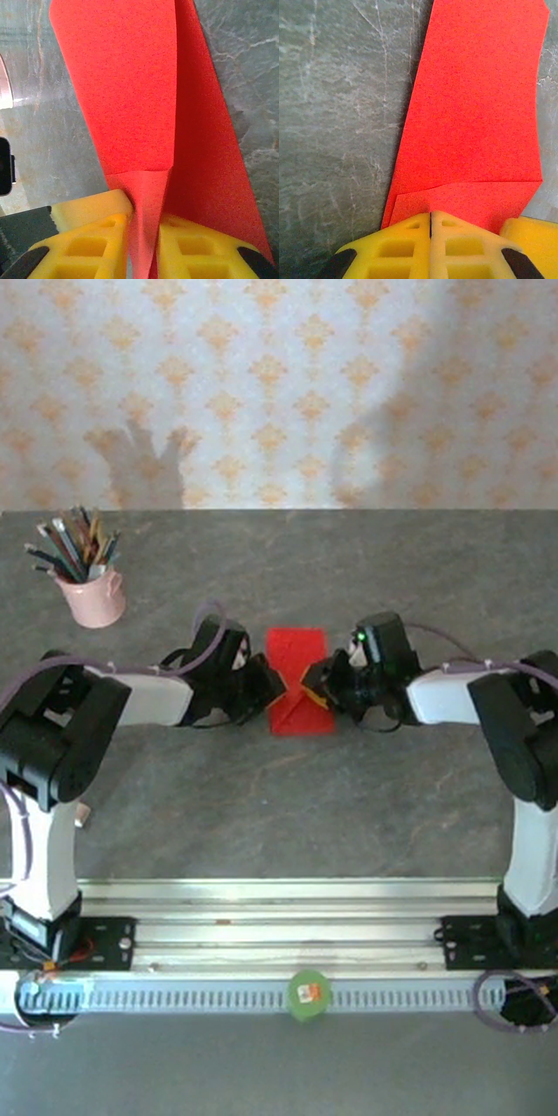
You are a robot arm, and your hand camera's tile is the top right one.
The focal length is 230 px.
Within 2 cm, is the end effector aimed at the paper at 479,116? Answer yes or no.

no

Estimate how much forward motion is left before the fingertips come level with the paper at 479,116. Answer in cm. Just the number.

2.7

